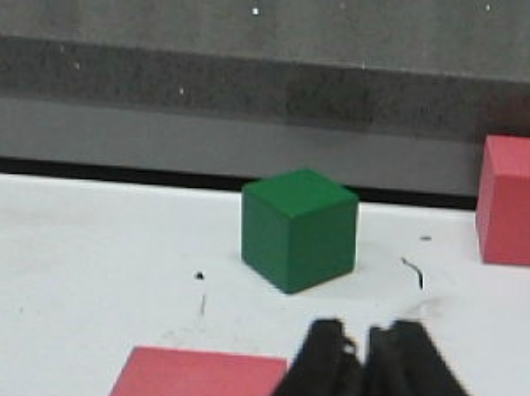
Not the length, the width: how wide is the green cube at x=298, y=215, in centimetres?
I'd say 6.4 cm.
